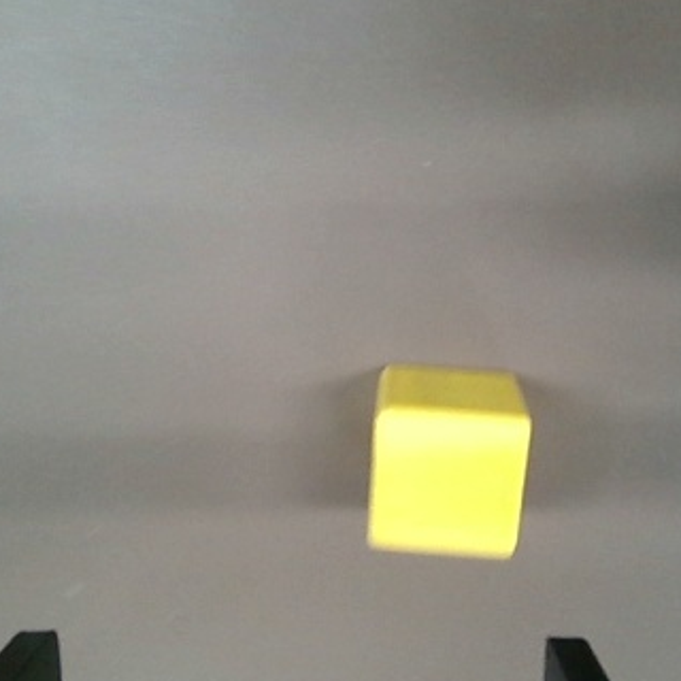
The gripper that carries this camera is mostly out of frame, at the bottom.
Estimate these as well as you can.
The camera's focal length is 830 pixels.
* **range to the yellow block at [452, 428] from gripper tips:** 0.12 m
